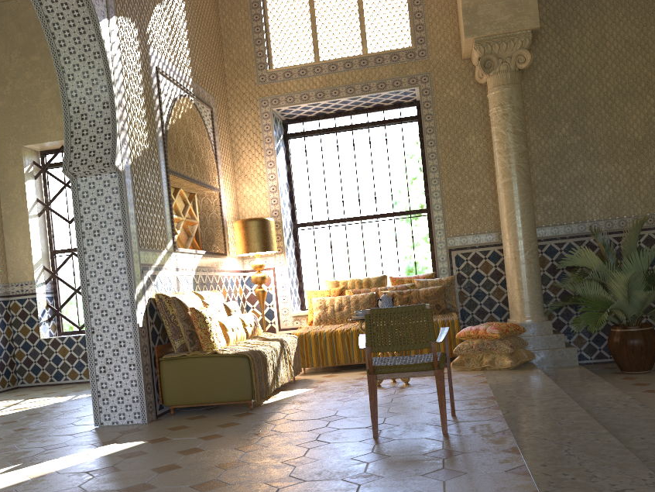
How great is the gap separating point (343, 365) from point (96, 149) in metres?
6.18

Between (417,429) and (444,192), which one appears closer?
(417,429)

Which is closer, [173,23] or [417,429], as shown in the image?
[417,429]

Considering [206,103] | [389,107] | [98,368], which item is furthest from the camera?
[389,107]

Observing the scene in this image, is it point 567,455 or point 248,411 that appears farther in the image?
point 248,411

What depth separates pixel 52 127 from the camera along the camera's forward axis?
14.1 metres

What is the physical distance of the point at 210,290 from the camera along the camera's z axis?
1118cm

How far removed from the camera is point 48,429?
27.9 ft

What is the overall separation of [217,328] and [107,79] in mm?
3389

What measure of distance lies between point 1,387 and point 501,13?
38.1ft

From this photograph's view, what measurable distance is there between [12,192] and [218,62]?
203 inches

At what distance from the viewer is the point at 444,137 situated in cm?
1278

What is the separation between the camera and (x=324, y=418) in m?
7.55

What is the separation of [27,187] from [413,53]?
8219 millimetres

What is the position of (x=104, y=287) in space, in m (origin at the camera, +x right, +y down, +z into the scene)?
(-2.76, 0.52, 8.40)

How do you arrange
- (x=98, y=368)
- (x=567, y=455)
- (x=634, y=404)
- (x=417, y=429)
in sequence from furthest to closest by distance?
1. (x=98, y=368)
2. (x=634, y=404)
3. (x=417, y=429)
4. (x=567, y=455)

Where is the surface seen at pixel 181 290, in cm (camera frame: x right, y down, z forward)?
(-213, 66, 994)

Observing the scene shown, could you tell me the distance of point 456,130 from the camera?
1276 centimetres

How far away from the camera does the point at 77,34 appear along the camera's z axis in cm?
834

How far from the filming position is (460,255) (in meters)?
12.6

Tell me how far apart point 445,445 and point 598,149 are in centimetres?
832

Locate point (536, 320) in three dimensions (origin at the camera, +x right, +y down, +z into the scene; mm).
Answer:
(3477, 1242, 11442)

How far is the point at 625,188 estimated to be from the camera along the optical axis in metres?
12.2
